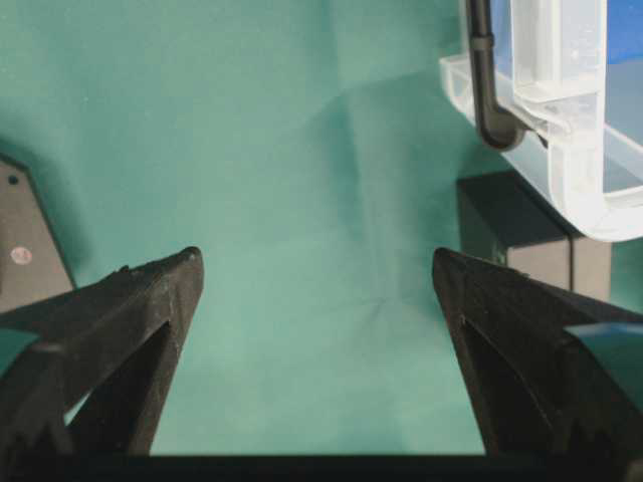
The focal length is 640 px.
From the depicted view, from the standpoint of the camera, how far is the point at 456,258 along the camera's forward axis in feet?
0.494

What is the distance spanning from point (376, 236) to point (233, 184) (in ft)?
0.319

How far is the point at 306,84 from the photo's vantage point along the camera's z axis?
35.8 cm

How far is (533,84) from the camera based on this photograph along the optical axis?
0.688 ft

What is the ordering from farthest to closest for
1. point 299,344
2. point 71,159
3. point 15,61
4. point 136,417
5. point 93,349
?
point 299,344 → point 71,159 → point 15,61 → point 136,417 → point 93,349

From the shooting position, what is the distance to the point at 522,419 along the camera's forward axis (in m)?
0.127

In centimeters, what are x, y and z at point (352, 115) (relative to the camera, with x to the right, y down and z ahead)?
(2.4, -7.0, 37.0)

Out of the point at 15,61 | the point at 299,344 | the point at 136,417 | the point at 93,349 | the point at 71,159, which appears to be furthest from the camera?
the point at 299,344

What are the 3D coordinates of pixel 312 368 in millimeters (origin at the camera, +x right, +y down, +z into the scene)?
(1, 93, 452)

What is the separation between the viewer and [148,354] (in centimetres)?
13.9

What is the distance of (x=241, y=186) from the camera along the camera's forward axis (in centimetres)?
38.2

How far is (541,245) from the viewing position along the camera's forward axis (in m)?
0.323

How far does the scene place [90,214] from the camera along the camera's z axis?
37.9 cm

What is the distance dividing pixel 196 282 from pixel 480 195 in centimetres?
25.6

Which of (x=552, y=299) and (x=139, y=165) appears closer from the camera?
(x=552, y=299)

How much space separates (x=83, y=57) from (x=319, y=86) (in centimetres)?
12.7

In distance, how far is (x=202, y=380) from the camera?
446 mm

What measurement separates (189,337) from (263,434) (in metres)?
0.105

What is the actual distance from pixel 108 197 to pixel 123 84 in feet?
0.224

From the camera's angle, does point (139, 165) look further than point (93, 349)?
Yes

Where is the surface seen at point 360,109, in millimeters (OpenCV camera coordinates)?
(28, -73, 369)

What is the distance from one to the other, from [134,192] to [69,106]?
5.9 cm
